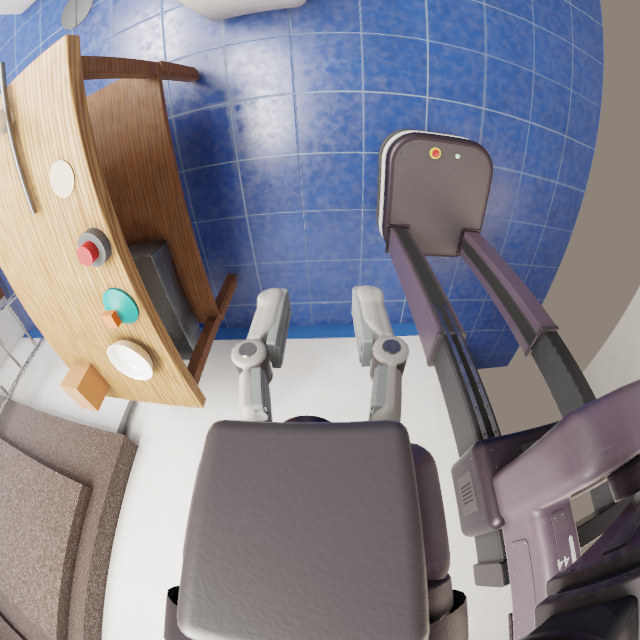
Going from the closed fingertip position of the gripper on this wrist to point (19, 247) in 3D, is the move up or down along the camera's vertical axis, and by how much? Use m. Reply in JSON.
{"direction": "up", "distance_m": 0.232}

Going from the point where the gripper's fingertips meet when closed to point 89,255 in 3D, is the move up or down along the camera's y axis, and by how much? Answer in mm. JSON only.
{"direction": "up", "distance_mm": 151}

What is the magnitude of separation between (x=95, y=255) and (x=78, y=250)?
5.0 centimetres

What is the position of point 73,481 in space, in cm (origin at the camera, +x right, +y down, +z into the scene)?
(-119.5, 78.3, 81.7)

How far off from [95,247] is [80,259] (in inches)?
2.15

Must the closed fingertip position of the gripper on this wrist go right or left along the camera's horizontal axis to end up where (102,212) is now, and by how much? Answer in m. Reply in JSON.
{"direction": "left", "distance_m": 0.511}

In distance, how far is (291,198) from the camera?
1.303m

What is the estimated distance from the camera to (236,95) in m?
0.939

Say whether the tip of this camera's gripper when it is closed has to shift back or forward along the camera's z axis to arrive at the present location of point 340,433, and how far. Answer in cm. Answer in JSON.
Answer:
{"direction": "back", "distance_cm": 8.2}

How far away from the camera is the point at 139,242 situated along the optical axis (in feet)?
3.372

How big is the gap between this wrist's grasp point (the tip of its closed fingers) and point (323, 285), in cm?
155.7

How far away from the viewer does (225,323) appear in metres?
1.883

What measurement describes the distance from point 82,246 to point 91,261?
0.045 meters

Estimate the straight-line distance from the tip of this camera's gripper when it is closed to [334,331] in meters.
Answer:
1.716

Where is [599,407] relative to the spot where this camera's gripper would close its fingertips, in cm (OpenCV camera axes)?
(31.4, 10.0, 7.1)

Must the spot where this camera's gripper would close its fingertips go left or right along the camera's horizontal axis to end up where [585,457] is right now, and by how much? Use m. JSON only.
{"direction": "right", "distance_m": 0.276}

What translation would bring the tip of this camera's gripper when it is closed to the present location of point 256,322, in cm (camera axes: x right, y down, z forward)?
(-2.5, 0.3, -1.3)

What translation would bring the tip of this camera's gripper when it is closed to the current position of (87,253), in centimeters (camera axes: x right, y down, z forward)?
(-55.1, -15.6, 37.0)

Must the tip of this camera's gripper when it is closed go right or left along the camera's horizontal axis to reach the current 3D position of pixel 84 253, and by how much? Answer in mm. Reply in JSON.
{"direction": "left", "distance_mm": 562}

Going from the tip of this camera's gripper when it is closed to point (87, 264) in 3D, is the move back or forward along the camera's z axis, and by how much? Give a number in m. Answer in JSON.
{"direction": "forward", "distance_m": 0.391}
